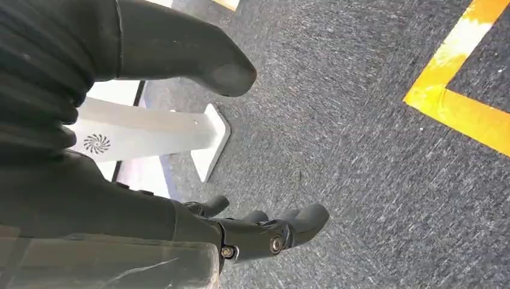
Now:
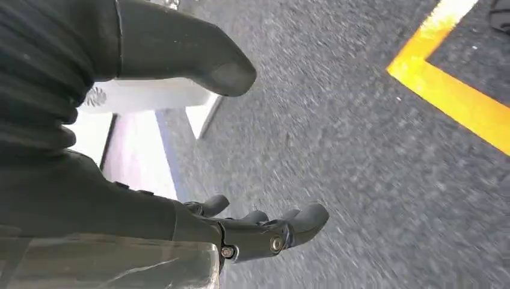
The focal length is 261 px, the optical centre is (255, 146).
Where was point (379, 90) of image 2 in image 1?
[398, 121]
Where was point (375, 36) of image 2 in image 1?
[386, 67]
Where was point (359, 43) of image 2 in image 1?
[370, 75]
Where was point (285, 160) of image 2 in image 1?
[300, 201]
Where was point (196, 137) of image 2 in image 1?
[203, 180]
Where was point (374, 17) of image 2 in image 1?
[382, 49]
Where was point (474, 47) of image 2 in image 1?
[499, 70]
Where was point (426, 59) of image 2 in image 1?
[446, 86]
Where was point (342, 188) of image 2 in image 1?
[368, 230]
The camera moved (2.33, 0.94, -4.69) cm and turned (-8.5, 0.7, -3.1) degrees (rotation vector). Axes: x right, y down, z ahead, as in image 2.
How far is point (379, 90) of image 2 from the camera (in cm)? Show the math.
Match in image 1: (398, 121)
Lens distortion: small
Corrected for the turn = (398, 121) rotated by (8.5, -0.7, 3.1) degrees = (399, 89)
Disparity in x = 399 - 379 = 20 px
Pixels from centre = 399 - 255 = 144 px
Depth = (focal length * move right - pixels from centre * move ahead) / disparity = (261 * 2.33 - 144 * (-4.69)) / 20 = (608.13 - (-675.36)) / 20 = 1283.49 / 20 = 64.2 cm
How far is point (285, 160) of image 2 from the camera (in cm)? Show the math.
Match in image 1: (300, 201)
Lens distortion: small
Corrected for the turn = (300, 201) rotated by (8.5, -0.7, 3.1) degrees = (294, 164)
Disparity in x = 294 - 285 = 9 px, too small to triangulate
Estimated depth ≈ 87.2 cm
